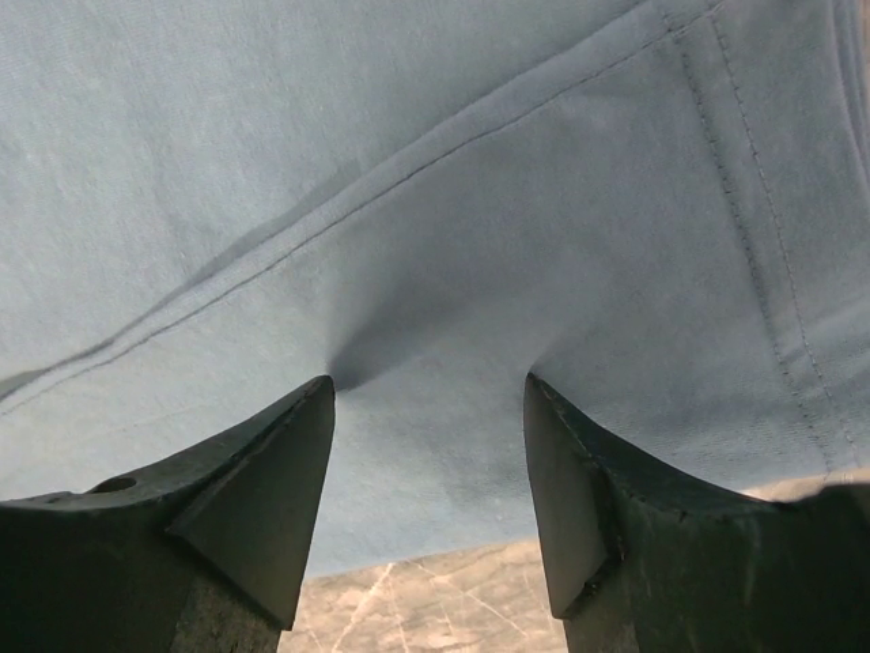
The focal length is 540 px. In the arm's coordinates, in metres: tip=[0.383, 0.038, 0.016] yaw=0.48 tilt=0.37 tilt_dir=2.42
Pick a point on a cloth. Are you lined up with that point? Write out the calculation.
Cloth: at (424, 203)
Going straight down, the gripper lands at: (429, 382)
Gap right in the picture ≈ 0.000 m
Gap up in the picture ≈ 0.052 m
Picture right, in the arm's axes = (cos(yaw), sin(yaw)) = (cos(0.48), sin(0.48)) = (0.887, 0.462)
Picture up, in the arm's axes = (-sin(yaw), cos(yaw)) = (-0.462, 0.887)
Move = gap right · picture right + gap up · picture up = 0.000 · (0.887, 0.462) + 0.052 · (-0.462, 0.887) = (-0.024, 0.046) m
New position = tip + move = (0.383, 0.038) + (-0.024, 0.046) = (0.359, 0.084) m
Length of the move = √((-0.024)² + 0.046²) = 0.052 m
Lined up (within 0.02 m)? 0.052 ≥ 0.02, so no
